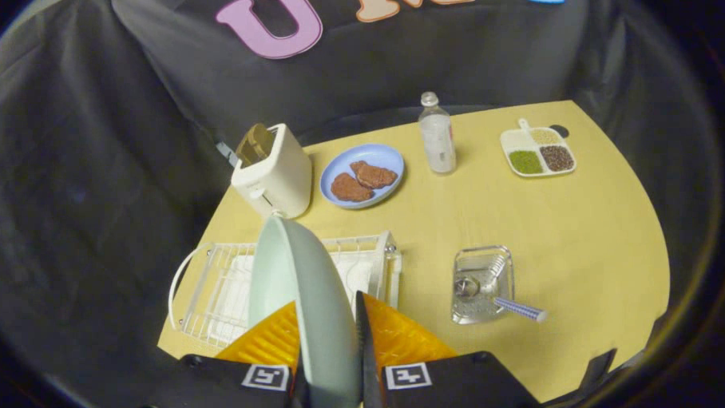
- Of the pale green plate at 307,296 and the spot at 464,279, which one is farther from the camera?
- That's the spot at 464,279.
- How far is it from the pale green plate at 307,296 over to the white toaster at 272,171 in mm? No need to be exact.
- Estimated: 452 millimetres.
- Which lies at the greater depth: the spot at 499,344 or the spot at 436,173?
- I think the spot at 436,173.
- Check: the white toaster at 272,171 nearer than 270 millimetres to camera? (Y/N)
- N.
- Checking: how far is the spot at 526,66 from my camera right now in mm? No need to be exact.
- 559 millimetres from the camera.
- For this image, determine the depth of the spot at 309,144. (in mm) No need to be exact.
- I'd say 995 millimetres.
